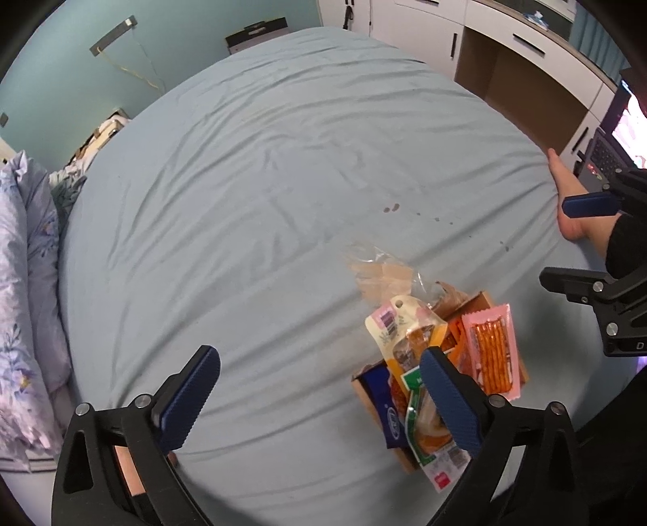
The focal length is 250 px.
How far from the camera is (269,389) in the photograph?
0.942 ft

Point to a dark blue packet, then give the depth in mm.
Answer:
(384, 409), 194 mm

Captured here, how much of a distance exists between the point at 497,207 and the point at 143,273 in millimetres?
614

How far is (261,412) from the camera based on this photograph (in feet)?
0.913

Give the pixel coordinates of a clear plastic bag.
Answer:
[376,271]

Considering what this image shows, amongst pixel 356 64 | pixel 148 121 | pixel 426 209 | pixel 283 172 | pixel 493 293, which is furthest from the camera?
pixel 148 121

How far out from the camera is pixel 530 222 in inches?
12.07

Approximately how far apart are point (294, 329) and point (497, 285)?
28.6cm

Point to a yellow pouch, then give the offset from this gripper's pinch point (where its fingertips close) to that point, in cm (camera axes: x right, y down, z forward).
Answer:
(398, 332), offset (6.6, 1.3, 7.0)

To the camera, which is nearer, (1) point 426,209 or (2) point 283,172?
(1) point 426,209

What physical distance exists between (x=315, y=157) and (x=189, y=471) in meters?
0.549

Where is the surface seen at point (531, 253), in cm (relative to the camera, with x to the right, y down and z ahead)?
(33.5, -3.6, 29.2)

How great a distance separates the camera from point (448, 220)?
326mm

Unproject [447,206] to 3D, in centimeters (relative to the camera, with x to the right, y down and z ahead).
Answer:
(19.1, -10.6, 33.4)

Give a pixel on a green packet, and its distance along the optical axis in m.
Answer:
[425,425], 0.178 m

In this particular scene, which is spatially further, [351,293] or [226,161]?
[226,161]

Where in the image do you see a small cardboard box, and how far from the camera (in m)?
(483, 300), 0.226 m

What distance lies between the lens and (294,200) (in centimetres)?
36.7

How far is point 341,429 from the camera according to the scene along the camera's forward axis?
0.261m

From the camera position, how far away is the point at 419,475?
0.225 m

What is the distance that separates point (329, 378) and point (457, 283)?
20.5 centimetres

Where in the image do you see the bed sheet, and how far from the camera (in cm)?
(263, 182), 38.6 cm

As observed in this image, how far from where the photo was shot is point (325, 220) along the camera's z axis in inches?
13.78
